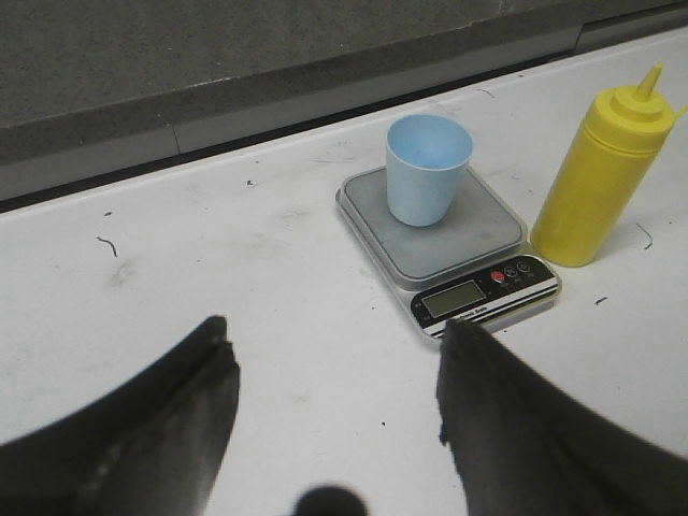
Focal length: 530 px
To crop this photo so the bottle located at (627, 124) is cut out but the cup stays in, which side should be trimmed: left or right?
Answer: right
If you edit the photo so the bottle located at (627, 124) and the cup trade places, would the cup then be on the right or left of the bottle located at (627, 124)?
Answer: right
